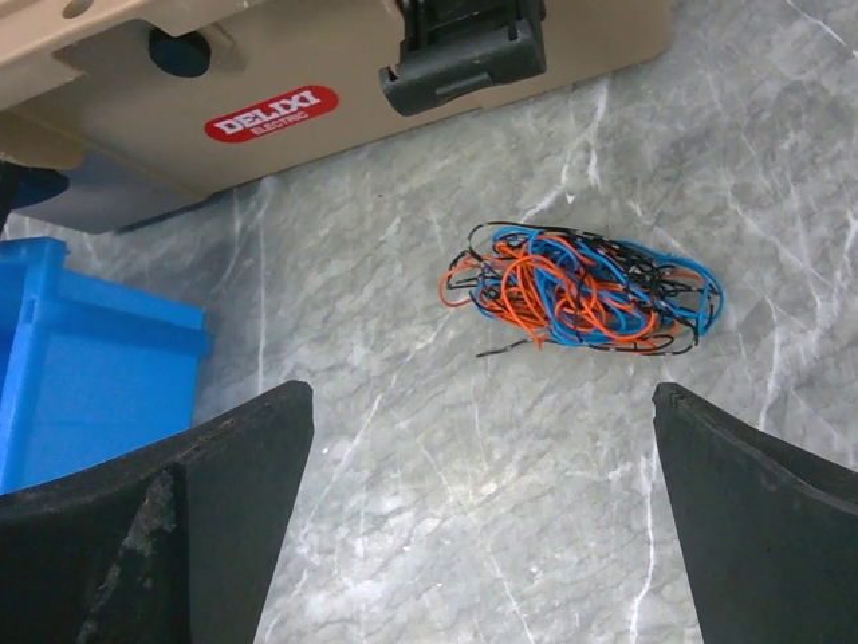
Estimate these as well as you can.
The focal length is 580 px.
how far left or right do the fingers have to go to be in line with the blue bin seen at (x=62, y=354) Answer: Maybe 0.213 m to the left.
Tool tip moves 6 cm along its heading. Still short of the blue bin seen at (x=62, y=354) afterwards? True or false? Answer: True
